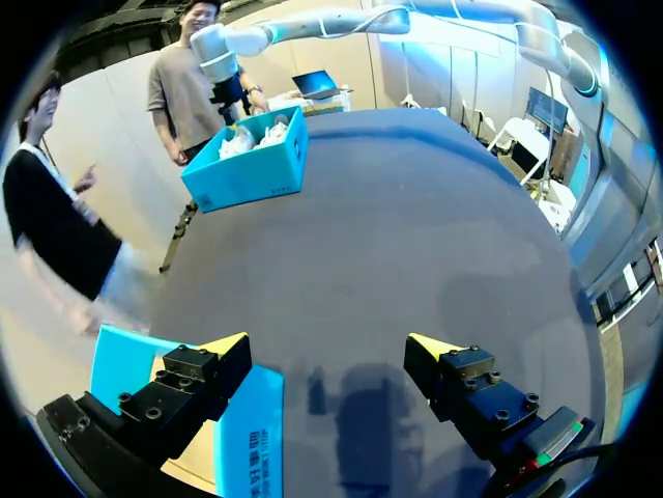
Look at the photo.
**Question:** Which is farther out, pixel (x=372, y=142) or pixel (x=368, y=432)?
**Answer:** pixel (x=372, y=142)

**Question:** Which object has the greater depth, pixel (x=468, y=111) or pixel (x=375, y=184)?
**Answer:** pixel (x=468, y=111)

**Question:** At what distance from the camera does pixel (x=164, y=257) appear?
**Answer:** 151.7 centimetres

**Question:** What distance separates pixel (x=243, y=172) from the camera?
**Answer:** 46.5 centimetres

